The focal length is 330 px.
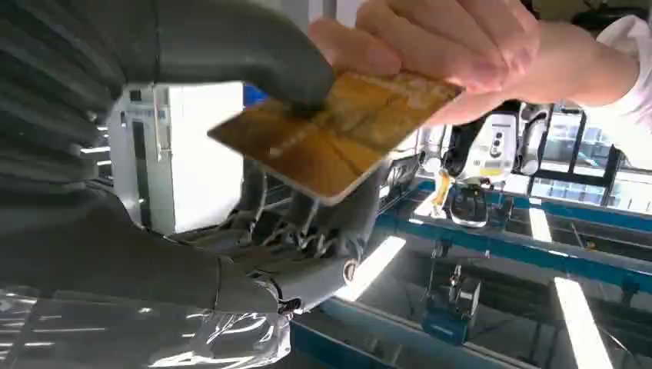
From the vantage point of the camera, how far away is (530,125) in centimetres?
182.5

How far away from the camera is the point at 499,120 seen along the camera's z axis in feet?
5.526

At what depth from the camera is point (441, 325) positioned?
2065 millimetres

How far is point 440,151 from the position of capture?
71.98 inches

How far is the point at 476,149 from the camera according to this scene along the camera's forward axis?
1.734 m
